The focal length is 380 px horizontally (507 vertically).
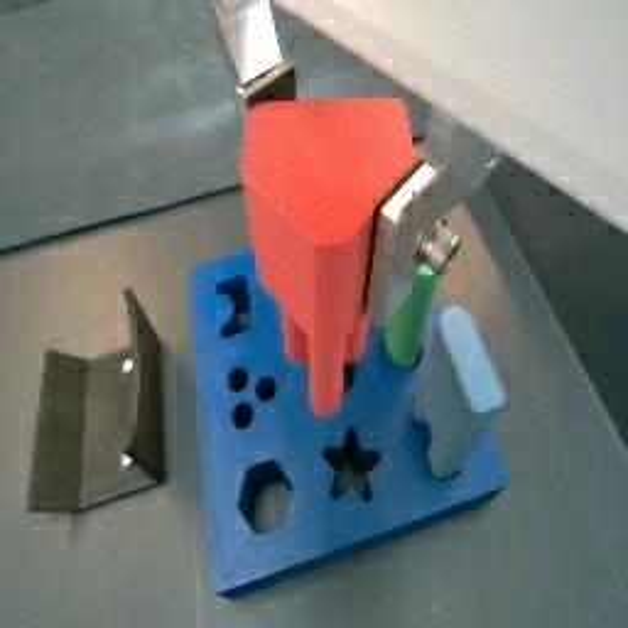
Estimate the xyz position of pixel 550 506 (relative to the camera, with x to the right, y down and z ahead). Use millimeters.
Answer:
(209, 124, 324)

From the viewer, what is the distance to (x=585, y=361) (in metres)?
0.37

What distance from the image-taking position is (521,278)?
41.9cm

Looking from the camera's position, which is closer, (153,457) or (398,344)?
(398,344)

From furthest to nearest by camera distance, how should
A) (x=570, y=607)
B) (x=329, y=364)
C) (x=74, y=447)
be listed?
(x=74, y=447), (x=570, y=607), (x=329, y=364)

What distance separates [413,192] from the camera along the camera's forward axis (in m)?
0.10

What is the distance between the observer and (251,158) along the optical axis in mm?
119

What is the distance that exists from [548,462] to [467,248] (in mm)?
189

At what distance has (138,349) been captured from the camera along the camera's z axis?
0.35 m

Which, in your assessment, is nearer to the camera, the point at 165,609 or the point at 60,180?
the point at 165,609

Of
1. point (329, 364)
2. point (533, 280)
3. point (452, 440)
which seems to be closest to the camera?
point (329, 364)

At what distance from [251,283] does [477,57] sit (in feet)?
1.07

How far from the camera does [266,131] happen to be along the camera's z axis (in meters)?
0.12

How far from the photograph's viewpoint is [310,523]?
0.937ft

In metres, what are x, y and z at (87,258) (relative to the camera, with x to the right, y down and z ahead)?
(-0.276, -0.052, 0.477)

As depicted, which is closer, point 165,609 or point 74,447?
point 165,609

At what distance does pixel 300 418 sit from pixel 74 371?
0.25m

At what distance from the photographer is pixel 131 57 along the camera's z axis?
1.549ft

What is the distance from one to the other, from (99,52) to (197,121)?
132mm

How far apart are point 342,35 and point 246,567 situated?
0.891 feet

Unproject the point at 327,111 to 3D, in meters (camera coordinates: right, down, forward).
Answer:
(0.007, -0.050, 0.126)

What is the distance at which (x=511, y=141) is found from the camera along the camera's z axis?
0.224 ft

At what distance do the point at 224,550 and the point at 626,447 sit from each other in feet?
1.16
